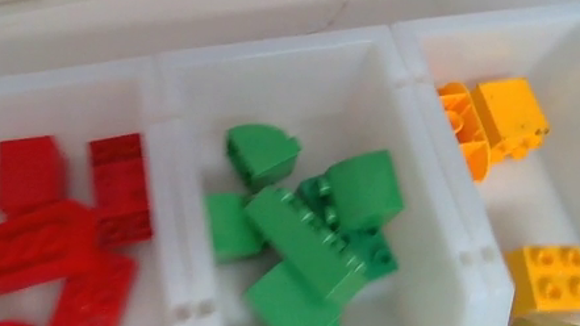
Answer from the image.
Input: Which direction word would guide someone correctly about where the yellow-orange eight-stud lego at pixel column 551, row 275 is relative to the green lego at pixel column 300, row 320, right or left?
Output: Right
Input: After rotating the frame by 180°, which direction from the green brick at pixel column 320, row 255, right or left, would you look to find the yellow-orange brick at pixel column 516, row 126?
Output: Left
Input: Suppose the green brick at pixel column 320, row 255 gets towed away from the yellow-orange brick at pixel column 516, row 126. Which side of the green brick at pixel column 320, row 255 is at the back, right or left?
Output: Right
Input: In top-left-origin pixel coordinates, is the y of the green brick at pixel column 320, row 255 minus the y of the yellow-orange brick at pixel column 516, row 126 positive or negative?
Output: Positive
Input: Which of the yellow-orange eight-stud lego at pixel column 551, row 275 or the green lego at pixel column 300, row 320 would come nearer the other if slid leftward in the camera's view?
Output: The yellow-orange eight-stud lego
